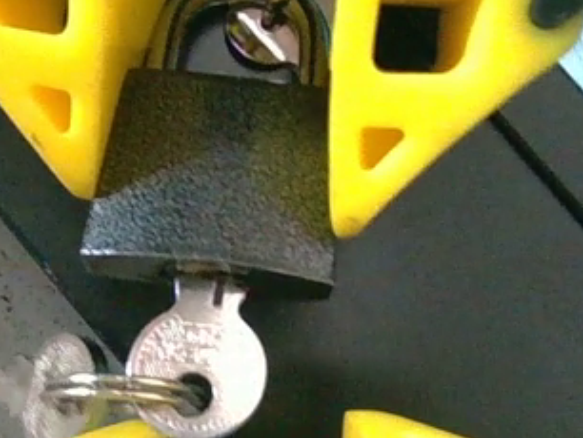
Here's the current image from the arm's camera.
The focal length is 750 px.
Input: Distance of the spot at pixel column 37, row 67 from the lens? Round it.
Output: 8cm.
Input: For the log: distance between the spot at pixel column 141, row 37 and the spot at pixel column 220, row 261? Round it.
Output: 3cm.
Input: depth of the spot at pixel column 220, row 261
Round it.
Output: 9cm.
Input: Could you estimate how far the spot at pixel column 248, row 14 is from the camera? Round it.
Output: 10cm.
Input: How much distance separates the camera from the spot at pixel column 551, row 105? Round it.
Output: 12cm.
